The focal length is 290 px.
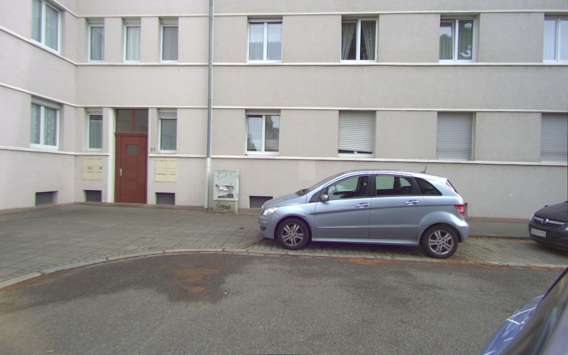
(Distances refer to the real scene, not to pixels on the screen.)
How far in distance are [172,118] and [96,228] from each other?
4.64m

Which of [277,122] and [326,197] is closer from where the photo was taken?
[326,197]

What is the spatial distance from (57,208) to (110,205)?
4.81ft

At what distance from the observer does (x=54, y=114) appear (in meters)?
9.79

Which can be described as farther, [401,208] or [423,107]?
[423,107]

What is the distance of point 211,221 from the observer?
8.14 metres

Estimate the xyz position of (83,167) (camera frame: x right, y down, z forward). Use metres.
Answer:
(-6.87, -0.22, 10.28)

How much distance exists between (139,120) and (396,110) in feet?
32.3

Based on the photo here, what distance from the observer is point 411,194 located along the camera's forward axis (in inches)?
219

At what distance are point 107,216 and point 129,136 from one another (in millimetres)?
3171

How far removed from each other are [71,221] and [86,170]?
3.41 meters

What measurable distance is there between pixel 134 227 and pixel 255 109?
515 centimetres

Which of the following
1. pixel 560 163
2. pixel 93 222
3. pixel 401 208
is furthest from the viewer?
pixel 560 163

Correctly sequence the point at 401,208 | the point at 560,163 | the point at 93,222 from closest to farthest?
the point at 401,208 < the point at 93,222 < the point at 560,163

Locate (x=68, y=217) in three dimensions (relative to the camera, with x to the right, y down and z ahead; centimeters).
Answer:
(-572, 112, 793)

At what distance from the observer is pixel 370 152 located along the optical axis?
32.6ft

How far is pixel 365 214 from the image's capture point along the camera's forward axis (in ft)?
18.4

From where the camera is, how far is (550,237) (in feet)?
21.1

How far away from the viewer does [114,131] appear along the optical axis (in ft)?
34.1

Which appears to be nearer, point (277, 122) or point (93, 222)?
point (93, 222)

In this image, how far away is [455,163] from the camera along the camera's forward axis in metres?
9.30

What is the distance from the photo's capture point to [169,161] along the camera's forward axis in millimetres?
10030

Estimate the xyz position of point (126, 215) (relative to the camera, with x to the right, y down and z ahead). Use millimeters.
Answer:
(-4442, 1150, 8484)
